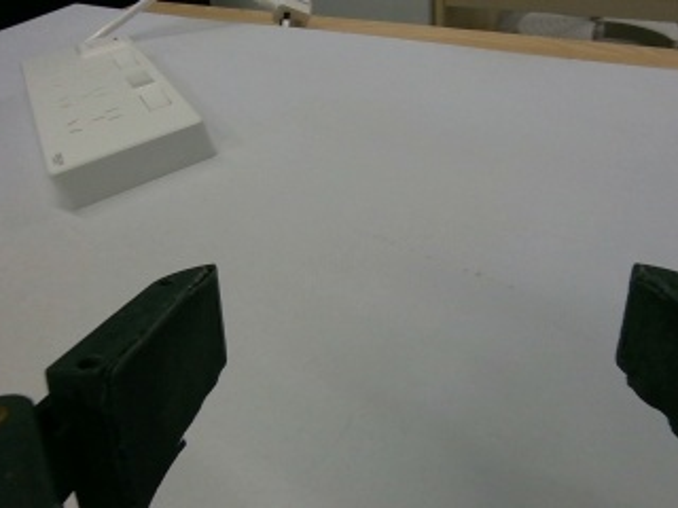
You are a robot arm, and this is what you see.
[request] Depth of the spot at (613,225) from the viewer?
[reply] Around 200mm
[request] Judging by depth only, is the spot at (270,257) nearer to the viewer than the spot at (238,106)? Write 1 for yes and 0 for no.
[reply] 1
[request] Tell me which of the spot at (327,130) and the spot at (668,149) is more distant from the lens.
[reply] The spot at (327,130)
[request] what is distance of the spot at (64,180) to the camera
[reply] Around 258mm
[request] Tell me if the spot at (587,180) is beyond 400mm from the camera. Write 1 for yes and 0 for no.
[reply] 0
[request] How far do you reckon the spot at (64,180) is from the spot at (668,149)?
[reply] Around 327mm
